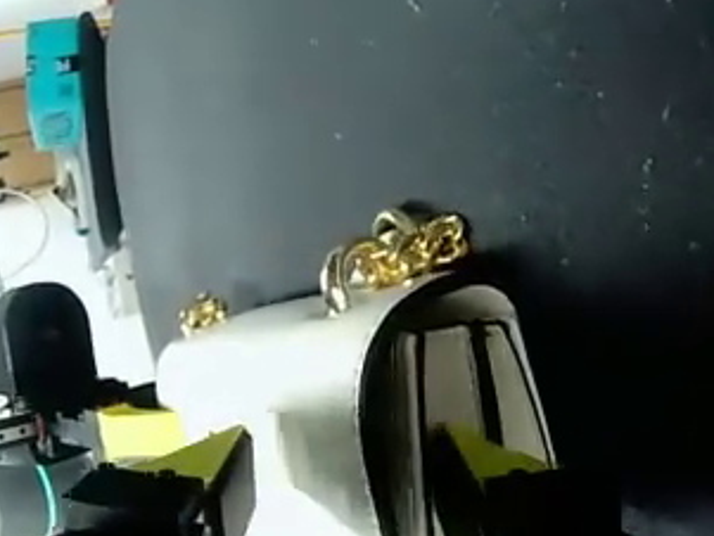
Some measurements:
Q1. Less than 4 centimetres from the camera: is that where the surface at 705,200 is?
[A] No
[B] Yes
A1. [A] No

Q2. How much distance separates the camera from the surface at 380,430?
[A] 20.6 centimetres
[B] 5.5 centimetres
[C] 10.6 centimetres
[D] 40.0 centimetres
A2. [C] 10.6 centimetres

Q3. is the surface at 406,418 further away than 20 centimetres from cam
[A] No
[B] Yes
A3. [A] No

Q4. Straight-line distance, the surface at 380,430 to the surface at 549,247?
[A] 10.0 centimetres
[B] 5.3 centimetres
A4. [B] 5.3 centimetres

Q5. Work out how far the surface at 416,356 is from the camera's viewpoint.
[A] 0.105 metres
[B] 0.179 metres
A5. [A] 0.105 metres

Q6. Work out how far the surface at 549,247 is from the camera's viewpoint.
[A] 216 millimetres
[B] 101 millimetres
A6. [B] 101 millimetres

